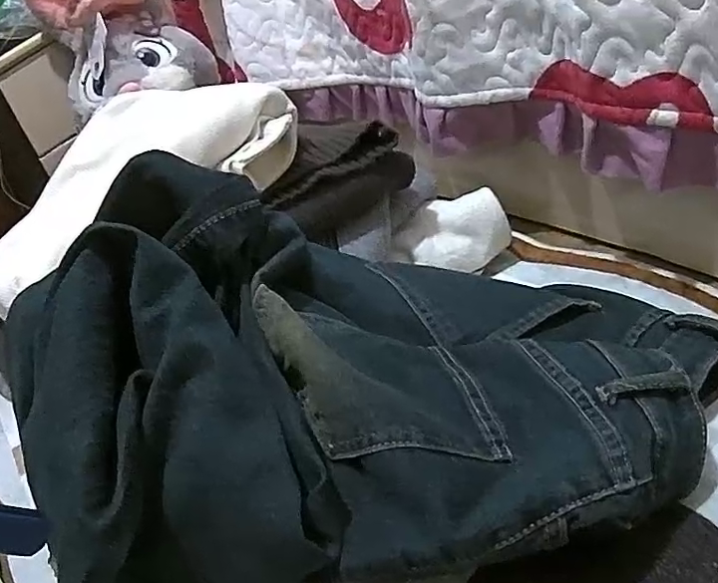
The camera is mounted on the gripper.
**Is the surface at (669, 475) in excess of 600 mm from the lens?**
no

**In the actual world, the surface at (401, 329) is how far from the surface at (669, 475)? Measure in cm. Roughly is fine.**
approx. 19 cm

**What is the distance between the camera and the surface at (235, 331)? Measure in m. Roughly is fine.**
approx. 0.39 m

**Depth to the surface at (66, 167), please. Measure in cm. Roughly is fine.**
approx. 59 cm

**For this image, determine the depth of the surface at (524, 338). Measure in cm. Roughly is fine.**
approx. 46 cm

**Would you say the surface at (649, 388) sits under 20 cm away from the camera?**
no

